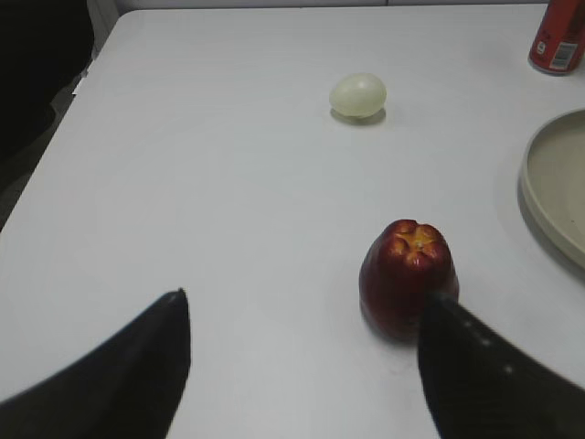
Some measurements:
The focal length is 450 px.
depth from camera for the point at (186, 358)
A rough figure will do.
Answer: 12cm
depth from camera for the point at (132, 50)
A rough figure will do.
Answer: 58cm
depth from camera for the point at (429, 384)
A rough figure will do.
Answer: 11cm
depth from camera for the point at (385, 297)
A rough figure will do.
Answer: 29cm
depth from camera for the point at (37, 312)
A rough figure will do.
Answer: 34cm
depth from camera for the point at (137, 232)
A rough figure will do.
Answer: 38cm
